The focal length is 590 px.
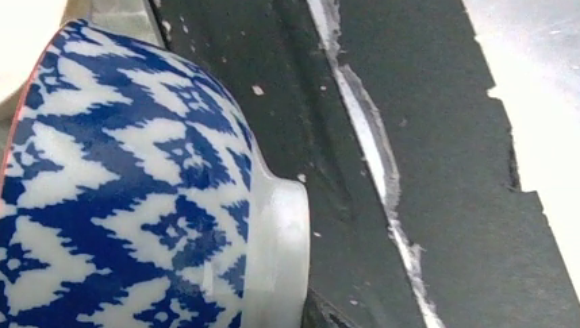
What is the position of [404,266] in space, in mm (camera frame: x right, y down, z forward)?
(45, 42, 243)

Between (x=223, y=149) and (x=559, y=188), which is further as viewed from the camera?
(x=559, y=188)

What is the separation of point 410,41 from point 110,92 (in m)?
0.167

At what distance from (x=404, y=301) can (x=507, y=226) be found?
0.049 m

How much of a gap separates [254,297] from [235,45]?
6.29 inches

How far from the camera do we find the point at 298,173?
0.250 m

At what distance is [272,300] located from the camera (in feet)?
0.405

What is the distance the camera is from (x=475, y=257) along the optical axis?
0.793ft

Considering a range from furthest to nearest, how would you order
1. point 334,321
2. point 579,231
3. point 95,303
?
1. point 579,231
2. point 334,321
3. point 95,303

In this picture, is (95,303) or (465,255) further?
(465,255)

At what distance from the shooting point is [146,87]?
111 mm

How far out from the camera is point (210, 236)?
0.343ft

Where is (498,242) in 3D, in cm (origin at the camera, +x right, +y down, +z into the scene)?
(8.0, 3.1, 24.2)

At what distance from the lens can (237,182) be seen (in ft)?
0.377

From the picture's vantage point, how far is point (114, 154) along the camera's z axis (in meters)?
0.098

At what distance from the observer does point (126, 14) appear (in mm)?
259

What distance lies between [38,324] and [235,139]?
54mm

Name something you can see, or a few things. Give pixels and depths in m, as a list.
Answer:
- blue-white zigzag bowl [135,250]: 0.095 m
